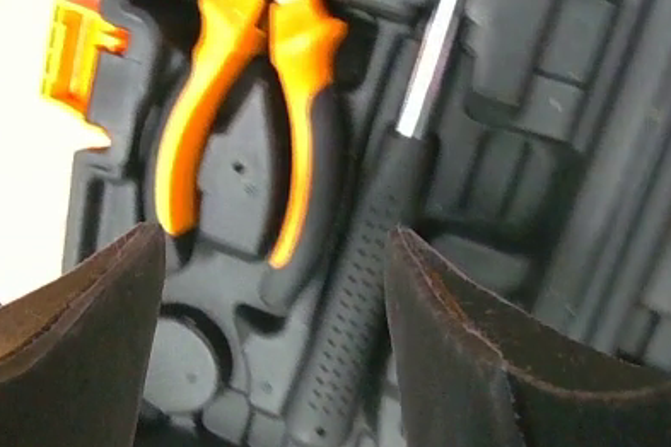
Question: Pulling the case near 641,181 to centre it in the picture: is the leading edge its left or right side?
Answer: left

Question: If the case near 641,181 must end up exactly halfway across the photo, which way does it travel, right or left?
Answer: left

